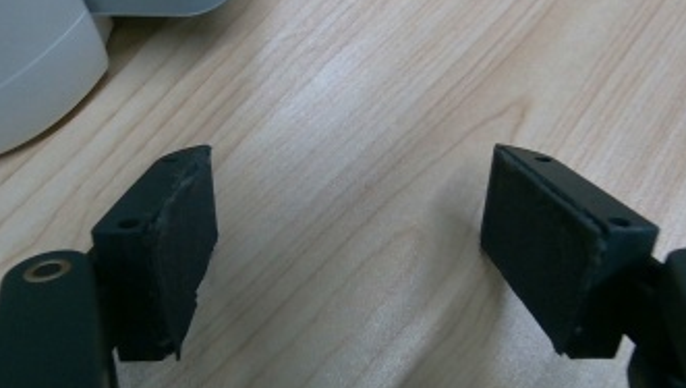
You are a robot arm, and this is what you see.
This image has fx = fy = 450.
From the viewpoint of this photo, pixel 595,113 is 13 centimetres away.
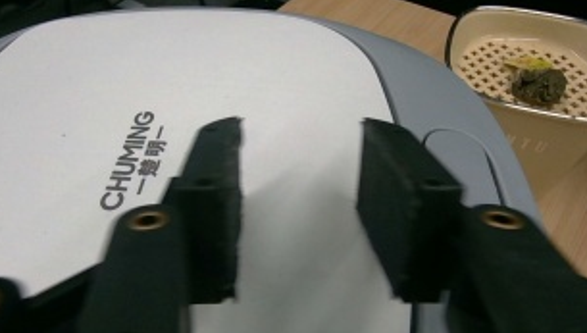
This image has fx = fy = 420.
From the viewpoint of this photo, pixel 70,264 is 9 centimetres away.
